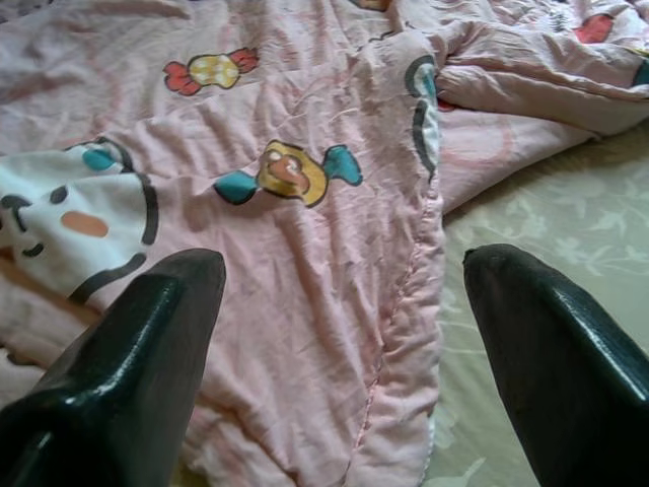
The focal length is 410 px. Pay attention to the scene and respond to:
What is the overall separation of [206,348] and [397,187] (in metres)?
0.297

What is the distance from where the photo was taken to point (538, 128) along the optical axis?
0.439 meters

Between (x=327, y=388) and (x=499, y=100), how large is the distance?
0.365 m

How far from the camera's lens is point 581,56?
451 mm

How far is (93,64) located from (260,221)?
1.038 feet

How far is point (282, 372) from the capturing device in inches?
11.49

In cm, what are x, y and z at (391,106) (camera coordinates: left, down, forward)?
(-7.0, -13.1, 39.3)

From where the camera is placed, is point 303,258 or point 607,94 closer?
point 303,258

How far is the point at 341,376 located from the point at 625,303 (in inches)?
10.69

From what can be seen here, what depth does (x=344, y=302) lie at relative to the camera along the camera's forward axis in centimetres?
31.8

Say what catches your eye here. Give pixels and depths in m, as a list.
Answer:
- floral sheet (548, 232): 0.401 m

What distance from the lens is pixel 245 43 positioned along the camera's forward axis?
51.3cm

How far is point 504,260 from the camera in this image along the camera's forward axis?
87 mm

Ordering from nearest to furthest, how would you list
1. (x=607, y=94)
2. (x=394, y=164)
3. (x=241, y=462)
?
(x=241, y=462) < (x=394, y=164) < (x=607, y=94)

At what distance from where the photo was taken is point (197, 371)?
8.4 cm

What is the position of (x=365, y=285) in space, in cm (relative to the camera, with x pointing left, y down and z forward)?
(-3.6, 3.7, 32.9)

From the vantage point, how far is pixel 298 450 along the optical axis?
0.877ft

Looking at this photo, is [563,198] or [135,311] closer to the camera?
[135,311]
